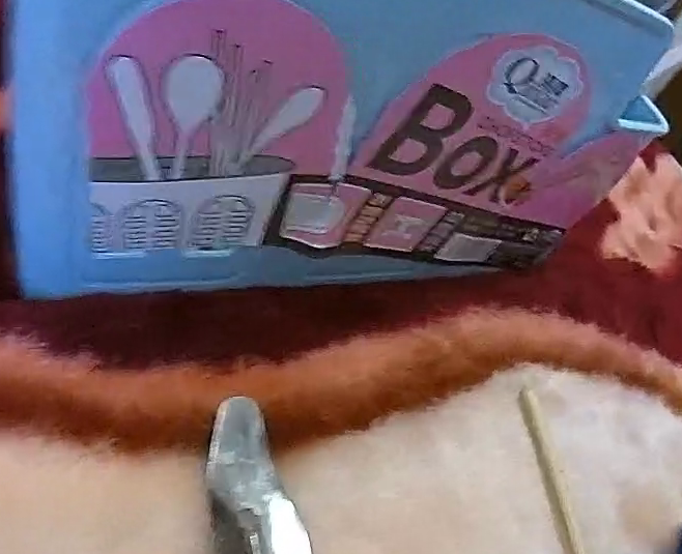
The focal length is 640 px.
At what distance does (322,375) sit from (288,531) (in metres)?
0.047

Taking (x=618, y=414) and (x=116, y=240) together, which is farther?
(x=618, y=414)

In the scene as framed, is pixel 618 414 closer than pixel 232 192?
No

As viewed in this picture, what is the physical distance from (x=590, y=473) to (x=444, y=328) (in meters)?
0.062

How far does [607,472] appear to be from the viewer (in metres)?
0.180

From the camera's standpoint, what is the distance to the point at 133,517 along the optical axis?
0.389 ft

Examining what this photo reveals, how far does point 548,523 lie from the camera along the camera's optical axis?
15.9 cm

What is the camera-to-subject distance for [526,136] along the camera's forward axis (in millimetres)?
161

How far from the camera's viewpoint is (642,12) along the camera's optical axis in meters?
0.132

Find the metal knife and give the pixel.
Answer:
[259,518]

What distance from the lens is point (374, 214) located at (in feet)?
0.542

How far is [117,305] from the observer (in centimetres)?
15.2

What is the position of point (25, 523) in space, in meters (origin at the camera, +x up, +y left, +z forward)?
(-0.047, 0.063, 0.109)

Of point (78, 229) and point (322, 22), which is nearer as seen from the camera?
point (322, 22)

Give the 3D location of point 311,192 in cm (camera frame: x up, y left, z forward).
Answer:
(2.0, 0.7, 15.0)

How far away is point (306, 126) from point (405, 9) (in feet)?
0.108

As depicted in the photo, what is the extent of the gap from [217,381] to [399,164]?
6.8 centimetres

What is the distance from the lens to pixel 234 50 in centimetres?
11.2
